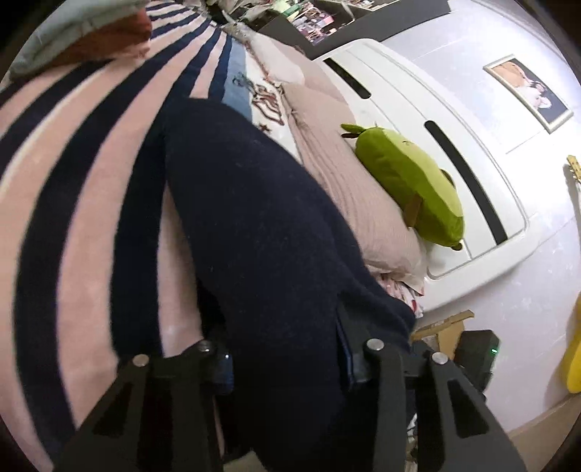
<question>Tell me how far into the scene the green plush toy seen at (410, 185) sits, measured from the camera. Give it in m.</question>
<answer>0.426</answer>
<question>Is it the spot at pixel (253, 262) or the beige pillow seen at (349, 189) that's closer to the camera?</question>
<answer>spot at pixel (253, 262)</answer>
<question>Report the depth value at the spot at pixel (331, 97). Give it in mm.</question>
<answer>640</answer>
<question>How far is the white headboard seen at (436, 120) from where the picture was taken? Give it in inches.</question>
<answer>25.2</answer>
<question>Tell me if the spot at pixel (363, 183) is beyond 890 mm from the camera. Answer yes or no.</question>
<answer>no</answer>
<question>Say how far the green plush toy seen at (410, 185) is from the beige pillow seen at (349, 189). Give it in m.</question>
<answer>0.182</answer>
